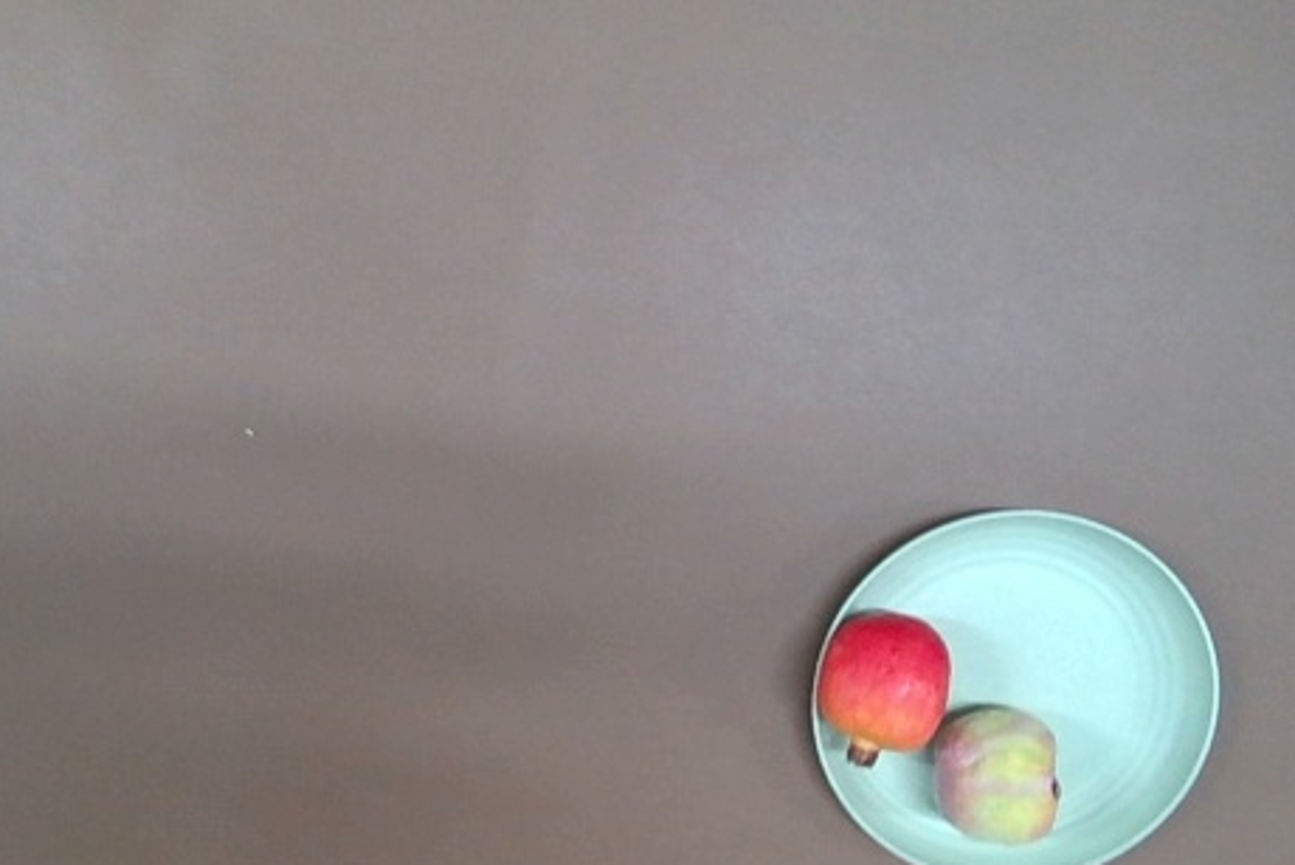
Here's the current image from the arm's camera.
1. In the camera's frame, what displacement brings the fruit at (888, 669) to where the pale mint green plate at (1068, 626) is? Give left/right, up/down and forward/back. (in mm)
120 to the right, then 21 up, then 47 forward
2. Compared with 30 mm, is the fruit at (888, 669) wider? (yes/no)
yes
